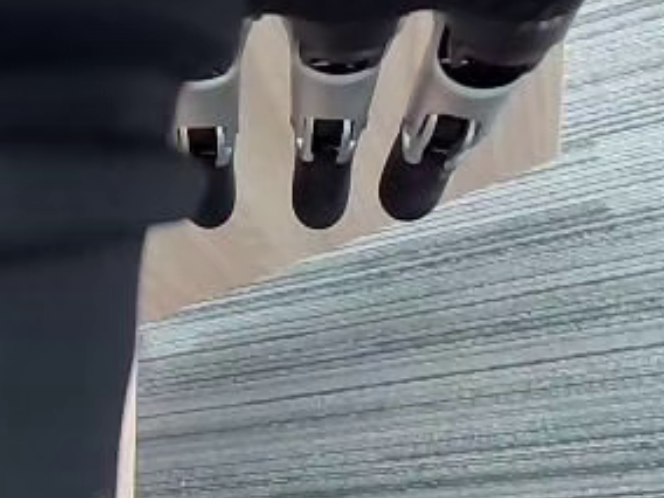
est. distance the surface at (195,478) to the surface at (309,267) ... 9.6 inches
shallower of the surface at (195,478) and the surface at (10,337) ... The surface at (10,337)
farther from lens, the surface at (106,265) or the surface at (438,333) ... The surface at (438,333)
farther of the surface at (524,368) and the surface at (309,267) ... The surface at (309,267)
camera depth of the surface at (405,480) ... 24.2 inches
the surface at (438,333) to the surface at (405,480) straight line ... 5.5 inches
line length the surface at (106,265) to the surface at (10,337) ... 0.4 inches
